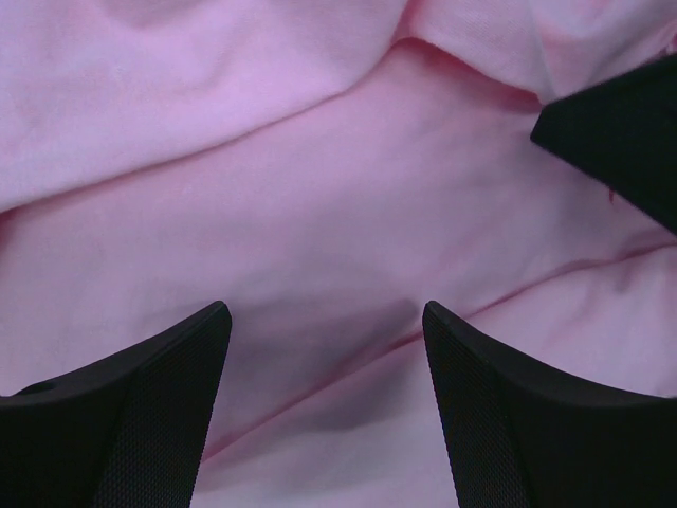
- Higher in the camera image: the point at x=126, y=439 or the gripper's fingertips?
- The gripper's fingertips.
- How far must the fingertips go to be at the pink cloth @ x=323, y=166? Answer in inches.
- Approximately 2.1 inches.
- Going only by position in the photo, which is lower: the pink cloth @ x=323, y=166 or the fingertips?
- The fingertips.
